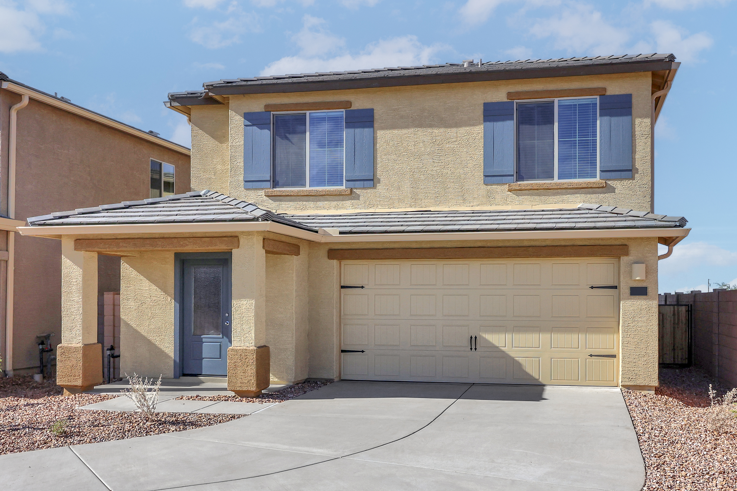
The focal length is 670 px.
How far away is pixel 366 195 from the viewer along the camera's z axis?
495 inches

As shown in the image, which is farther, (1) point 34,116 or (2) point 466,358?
(1) point 34,116

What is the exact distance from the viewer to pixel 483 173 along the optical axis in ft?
39.9

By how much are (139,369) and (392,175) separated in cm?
594

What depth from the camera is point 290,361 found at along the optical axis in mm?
11335

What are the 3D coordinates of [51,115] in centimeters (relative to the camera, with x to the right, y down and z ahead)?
(-692, -284, 1448)

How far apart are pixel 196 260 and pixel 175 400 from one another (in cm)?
294

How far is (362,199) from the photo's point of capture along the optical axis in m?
12.6

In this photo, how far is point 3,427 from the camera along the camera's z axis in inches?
328

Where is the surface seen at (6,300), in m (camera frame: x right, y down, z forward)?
(-7.20, 1.08, 13.15)

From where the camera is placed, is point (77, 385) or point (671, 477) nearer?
point (671, 477)

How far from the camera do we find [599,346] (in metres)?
11.4

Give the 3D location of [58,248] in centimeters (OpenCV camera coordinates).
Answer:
(-686, 8, 1465)

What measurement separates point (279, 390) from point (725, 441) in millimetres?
6311

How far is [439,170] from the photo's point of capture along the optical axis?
12330 mm

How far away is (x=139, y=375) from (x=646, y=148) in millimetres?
10038

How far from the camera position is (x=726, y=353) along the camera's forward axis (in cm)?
1209

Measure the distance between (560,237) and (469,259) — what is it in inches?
65.1

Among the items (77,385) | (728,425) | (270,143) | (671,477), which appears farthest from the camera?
(270,143)

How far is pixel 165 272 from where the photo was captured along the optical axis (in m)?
12.2

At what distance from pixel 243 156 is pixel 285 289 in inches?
121

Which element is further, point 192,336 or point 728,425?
point 192,336

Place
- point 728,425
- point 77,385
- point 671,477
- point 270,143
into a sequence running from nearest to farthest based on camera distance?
point 671,477, point 728,425, point 77,385, point 270,143
